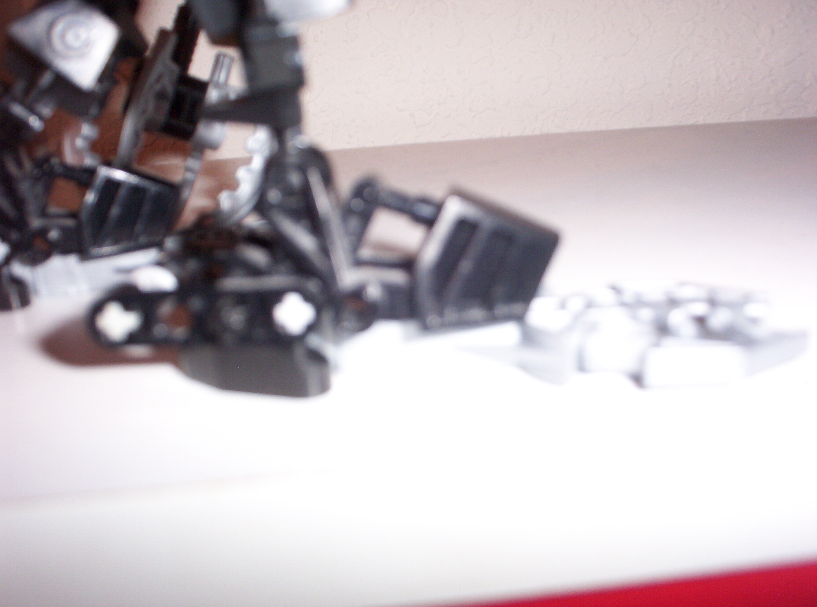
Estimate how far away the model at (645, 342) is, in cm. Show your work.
Edge pixels: (521, 336), (807, 336)
True size ≈ 4.2 cm
Size in pixels = 807 - 521 = 286 px
Focal length ≈ 850 px
Distance = focal length · true size / size in pixels = 850 · 4.2 / 286 = 12.5 cm
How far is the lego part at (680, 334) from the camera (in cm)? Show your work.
Edge pixels: (523, 333), (806, 333)
True size ≈ 4.2 cm
Size in pixels = 806 - 523 = 283 px
Distance = focal length · true size / size in pixels = 850 · 4.2 / 283 = 12.6 cm
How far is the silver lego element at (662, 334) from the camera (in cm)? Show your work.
Edge pixels: (521, 336), (807, 336)
True size ≈ 4.2 cm
Size in pixels = 807 - 521 = 286 px
Distance = focal length · true size / size in pixels = 850 · 4.2 / 286 = 12.5 cm
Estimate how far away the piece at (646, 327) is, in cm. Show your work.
Edge pixels: (523, 334), (806, 334)
True size ≈ 4.2 cm
Size in pixels = 806 - 523 = 283 px
Distance = focal length · true size / size in pixels = 850 · 4.2 / 283 = 12.6 cm
